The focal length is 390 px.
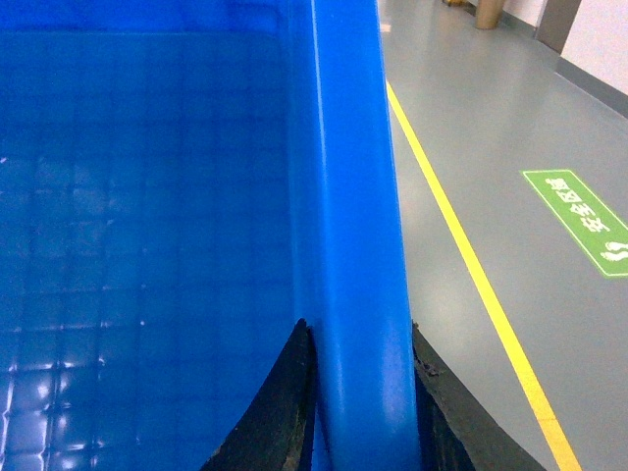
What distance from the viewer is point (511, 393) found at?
119.0 cm

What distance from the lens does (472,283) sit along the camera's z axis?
1502 millimetres

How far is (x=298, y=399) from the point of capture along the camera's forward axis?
7.1 centimetres

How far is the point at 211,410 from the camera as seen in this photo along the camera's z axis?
0.681ft

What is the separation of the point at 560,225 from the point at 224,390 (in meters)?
1.93

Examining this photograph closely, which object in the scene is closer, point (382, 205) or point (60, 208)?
point (382, 205)

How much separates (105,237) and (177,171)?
56 mm

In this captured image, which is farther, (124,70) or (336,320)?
(124,70)

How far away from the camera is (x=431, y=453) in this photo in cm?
6.2

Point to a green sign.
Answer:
[581,219]

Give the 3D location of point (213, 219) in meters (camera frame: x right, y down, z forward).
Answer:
(-0.064, -0.014, 0.232)

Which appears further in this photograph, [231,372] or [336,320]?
[231,372]

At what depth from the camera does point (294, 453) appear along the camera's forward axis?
0.205ft

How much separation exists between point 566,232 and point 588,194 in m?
0.34

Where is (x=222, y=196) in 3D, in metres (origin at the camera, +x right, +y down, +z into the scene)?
(-0.060, -0.028, 0.236)

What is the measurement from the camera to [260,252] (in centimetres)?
22.9

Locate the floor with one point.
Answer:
[491,147]

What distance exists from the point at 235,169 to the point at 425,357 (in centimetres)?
19.2

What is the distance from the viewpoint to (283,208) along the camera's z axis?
237mm
